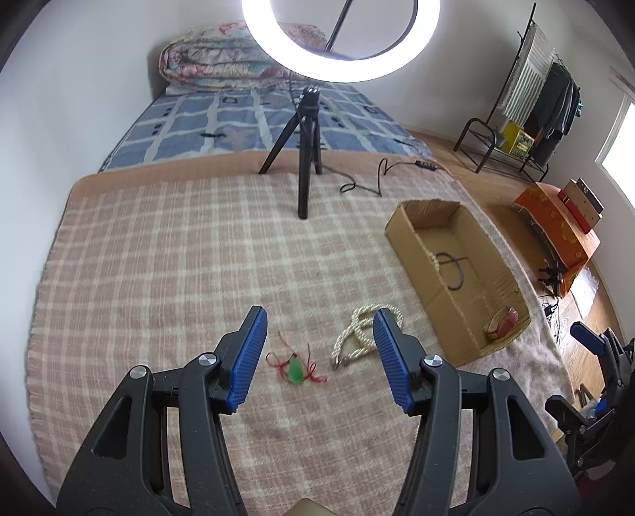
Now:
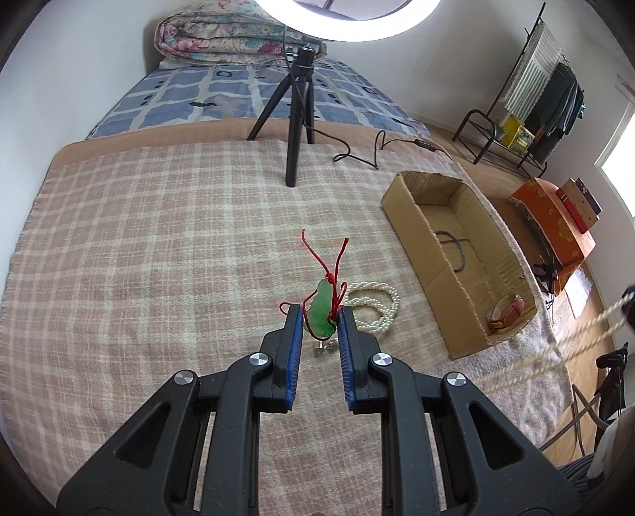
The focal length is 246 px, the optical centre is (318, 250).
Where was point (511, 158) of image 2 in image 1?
[513, 163]
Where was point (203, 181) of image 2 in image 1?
[223, 217]
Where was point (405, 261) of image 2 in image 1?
[407, 284]
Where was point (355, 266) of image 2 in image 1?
[363, 291]
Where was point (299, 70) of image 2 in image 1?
[306, 111]
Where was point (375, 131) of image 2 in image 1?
[378, 157]
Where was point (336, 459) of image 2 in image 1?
[352, 456]
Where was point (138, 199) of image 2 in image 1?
[164, 234]
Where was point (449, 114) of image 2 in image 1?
[450, 124]
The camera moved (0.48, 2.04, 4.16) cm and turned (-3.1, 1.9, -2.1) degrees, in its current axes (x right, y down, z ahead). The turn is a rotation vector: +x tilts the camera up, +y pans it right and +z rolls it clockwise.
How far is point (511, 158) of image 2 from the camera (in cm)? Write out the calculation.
Same point in image 1: (513, 163)
Lens distortion: too large to triangulate
Estimated depth ≈ 207.5 cm
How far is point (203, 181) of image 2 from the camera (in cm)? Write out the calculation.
Same point in image 1: (223, 217)
Lens distortion: too large to triangulate
Estimated depth ≈ 30.7 cm
